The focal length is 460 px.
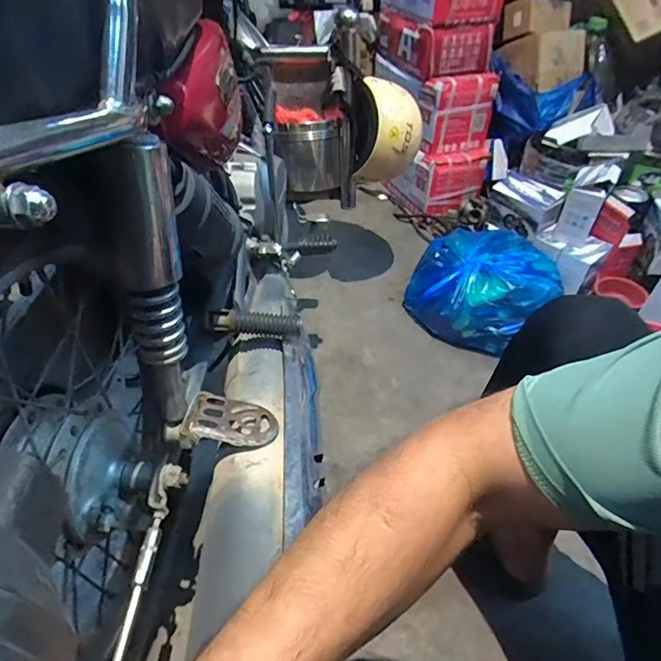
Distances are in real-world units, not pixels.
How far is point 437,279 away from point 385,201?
670 mm

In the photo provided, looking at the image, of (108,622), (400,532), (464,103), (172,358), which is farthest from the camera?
(464,103)

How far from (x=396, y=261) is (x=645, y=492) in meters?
1.167

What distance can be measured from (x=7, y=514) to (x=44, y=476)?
17 mm

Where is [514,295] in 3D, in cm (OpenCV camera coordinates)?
(40.6, -7.7, 101.9)

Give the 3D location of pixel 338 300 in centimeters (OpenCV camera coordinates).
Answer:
(2.1, -8.0, 123.6)

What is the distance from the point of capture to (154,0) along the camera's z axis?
1.054ft

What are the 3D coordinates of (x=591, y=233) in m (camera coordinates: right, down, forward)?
(0.670, -0.250, 1.184)

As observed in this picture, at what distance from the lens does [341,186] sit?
1102 millimetres

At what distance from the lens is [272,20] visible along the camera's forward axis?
6.862ft

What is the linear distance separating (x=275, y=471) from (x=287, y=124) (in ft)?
2.683

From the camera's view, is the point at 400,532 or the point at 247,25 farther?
the point at 247,25

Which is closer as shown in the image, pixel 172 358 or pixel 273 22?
pixel 172 358

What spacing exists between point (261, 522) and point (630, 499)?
28.3 cm

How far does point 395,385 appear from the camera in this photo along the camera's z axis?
1013mm

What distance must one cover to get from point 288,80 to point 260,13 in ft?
4.706

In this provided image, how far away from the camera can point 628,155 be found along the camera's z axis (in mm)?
1231

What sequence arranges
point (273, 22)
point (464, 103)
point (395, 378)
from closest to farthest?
1. point (395, 378)
2. point (464, 103)
3. point (273, 22)

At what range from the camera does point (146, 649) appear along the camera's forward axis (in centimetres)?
61.6

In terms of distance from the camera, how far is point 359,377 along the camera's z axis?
3.405 ft

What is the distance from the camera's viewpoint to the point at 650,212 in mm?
1184

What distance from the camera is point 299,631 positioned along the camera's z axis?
23.7cm

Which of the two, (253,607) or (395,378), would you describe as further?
(395,378)
